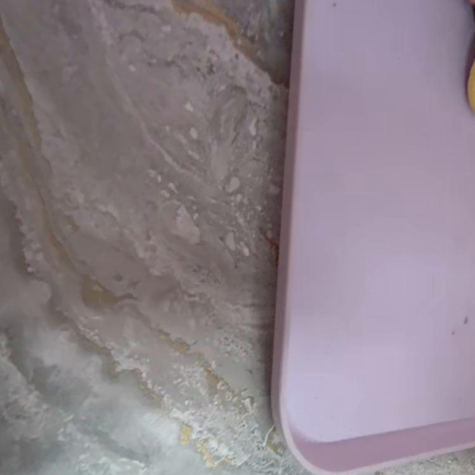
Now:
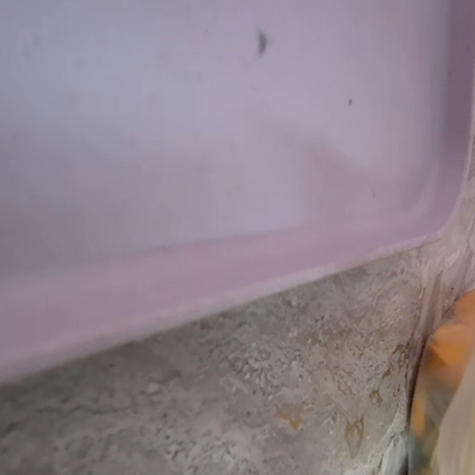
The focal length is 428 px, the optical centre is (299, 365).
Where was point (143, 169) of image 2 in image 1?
[467, 396]
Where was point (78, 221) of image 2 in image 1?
[451, 411]
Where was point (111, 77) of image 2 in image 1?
[467, 373]
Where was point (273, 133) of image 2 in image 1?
out of view
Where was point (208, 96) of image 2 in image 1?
out of view
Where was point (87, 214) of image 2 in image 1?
[453, 409]
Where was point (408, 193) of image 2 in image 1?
out of view
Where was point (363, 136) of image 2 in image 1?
out of view
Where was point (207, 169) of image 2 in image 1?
out of view
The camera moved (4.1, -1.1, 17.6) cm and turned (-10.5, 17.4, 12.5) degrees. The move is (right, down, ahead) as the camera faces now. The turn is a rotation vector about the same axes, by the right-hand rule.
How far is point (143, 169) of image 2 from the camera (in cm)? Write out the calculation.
Match in image 1: (467, 396)
Lens distortion: small, but non-square pixels can throw off triangulation
Depth by eye ≈ 7.0 cm
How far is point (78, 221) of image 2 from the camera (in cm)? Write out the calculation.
Match in image 1: (451, 411)
Lens distortion: small, but non-square pixels can throw off triangulation
Depth by eye ≈ 6.3 cm
